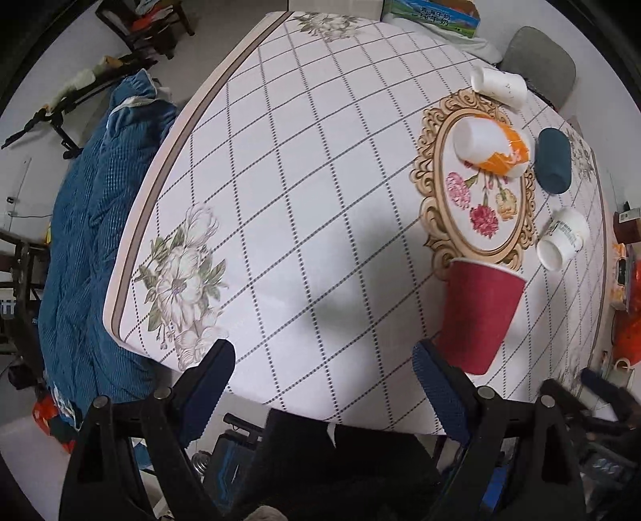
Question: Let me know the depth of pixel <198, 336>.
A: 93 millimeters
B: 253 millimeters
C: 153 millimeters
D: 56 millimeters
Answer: B

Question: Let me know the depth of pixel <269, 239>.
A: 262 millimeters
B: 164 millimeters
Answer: A

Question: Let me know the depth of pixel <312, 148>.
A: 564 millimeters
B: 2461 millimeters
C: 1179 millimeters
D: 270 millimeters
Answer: D

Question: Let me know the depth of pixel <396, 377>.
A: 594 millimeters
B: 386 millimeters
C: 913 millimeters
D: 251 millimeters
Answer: D

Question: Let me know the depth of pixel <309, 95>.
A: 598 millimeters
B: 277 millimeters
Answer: B

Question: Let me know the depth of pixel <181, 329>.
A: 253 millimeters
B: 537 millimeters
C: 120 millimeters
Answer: A

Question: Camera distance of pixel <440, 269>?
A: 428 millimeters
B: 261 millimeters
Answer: B

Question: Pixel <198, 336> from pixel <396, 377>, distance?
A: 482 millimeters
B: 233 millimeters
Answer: B

